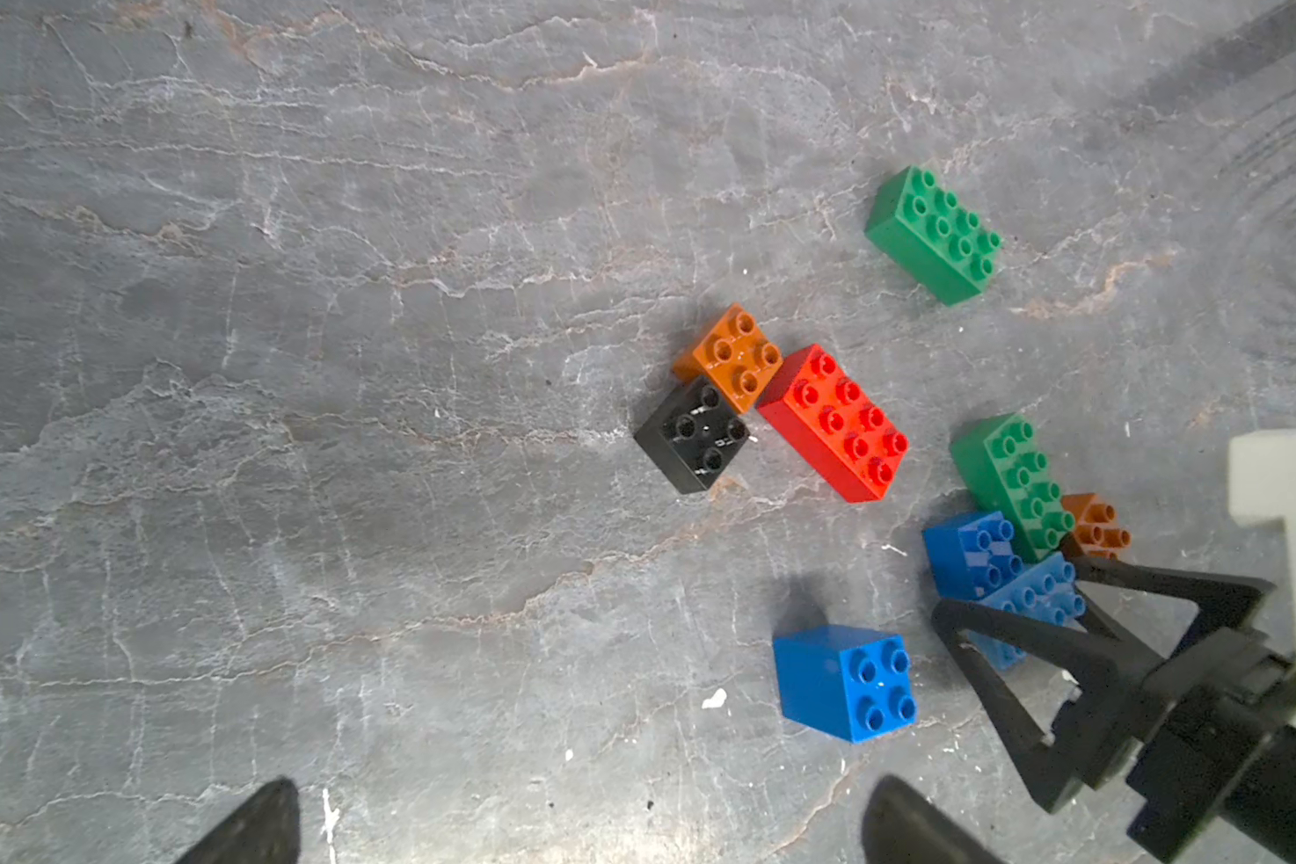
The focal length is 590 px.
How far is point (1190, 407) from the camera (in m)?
0.39
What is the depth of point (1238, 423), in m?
0.41
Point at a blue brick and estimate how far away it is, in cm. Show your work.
Position in the image: (843, 668)
Opposite edges: (780, 694), (907, 673)
Size in the image = √((907 - 780)² + (694 - 673)²) = 129 px
Physical size ≈ 4.8 cm
Depth = focal length × physical size / size in the image = 590 × 4.8 / 129 = 22.0 cm
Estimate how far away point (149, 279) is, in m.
0.19
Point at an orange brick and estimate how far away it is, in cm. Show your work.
Position in the image: (732, 352)
Opposite edges: (704, 336), (761, 392)
Size in the image = √((761 - 704)² + (392 - 336)²) = 80 px
Physical size ≈ 3.1 cm
Depth = focal length × physical size / size in the image = 590 × 3.1 / 80 = 22.9 cm
